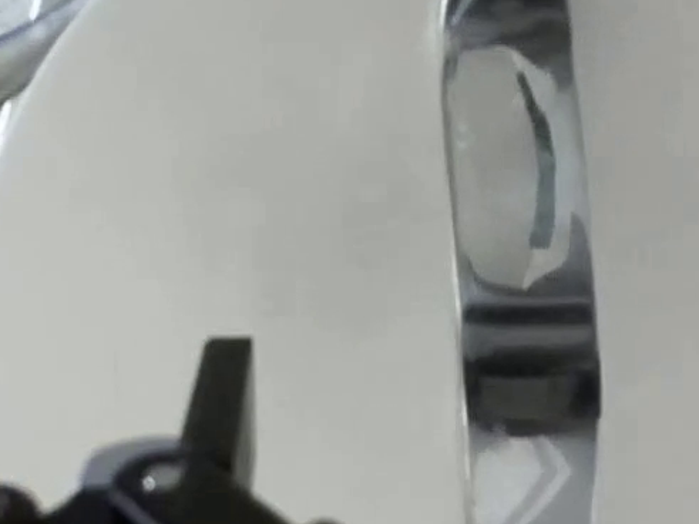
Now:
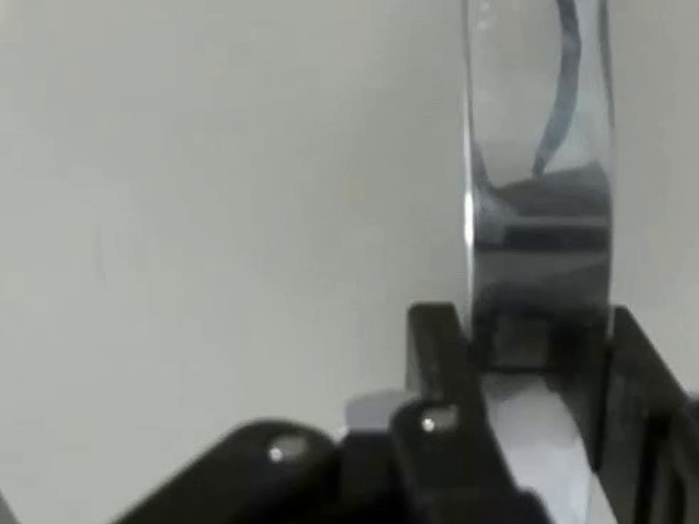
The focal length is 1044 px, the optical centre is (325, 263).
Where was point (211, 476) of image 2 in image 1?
on the gripper
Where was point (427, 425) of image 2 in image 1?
on the gripper
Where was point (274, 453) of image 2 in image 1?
on the gripper
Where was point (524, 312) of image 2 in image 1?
moved
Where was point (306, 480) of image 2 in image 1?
on the gripper
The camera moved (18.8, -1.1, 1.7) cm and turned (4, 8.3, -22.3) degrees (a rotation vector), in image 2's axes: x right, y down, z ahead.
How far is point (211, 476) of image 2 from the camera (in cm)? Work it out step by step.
In image 1: it moves with the camera, so can't triangulate
Depth by eye ≈ 11.5 cm
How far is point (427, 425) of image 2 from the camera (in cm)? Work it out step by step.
In image 1: it moves with the camera, so can't triangulate
Depth by eye ≈ 12.6 cm
